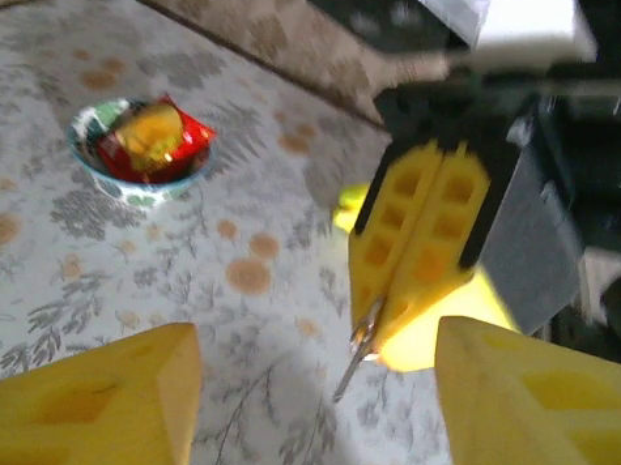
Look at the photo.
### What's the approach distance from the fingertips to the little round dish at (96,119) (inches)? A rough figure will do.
Roughly 14 in.

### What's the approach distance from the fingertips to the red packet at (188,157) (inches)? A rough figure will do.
Roughly 14 in.

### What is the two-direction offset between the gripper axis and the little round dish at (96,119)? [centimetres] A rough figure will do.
Left: 20 cm / down: 10 cm.

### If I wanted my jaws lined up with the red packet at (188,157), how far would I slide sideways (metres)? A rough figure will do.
Left: 0.11 m.

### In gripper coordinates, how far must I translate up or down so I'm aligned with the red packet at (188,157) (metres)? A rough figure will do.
Down: 0.13 m.

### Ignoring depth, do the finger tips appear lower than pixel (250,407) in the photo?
No.

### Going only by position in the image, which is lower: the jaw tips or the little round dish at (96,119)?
The jaw tips.

